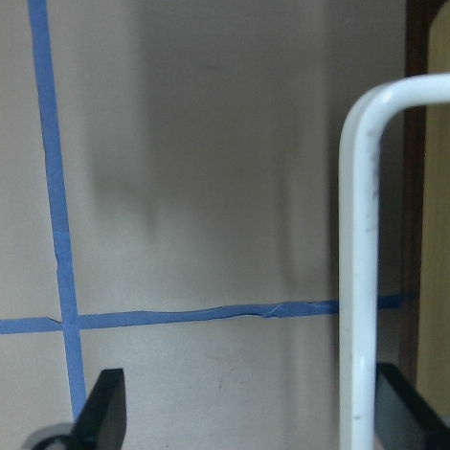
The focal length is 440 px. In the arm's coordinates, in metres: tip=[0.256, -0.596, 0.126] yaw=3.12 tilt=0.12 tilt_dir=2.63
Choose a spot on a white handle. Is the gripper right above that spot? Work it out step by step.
White handle: pixel (370, 115)
Going straight down, the gripper lands at: (208, 275)
Error right in the picture ≈ 0.033 m
Error up in the picture ≈ 0.092 m
Picture right, in the arm's axes = (cos(yaw), sin(yaw)) = (cos(3.12), sin(3.12)) = (-1.000, 0.022)
Picture up, in the arm's axes = (-sin(yaw), cos(yaw)) = (-0.022, -1.000)
Move = error right * picture right + error up * picture up = 0.033 * (-1.000, 0.022) + 0.092 * (-0.022, -1.000) = (-0.035, -0.091) m
Target = tip + move = (0.256, -0.596) + (-0.035, -0.091) = (0.221, -0.687) m
Distance to move = sqrt((-0.035)^2 + (-0.091)^2) = 0.097 m
Lined up (within 0.02 m)? 0.097 >= 0.02, so no
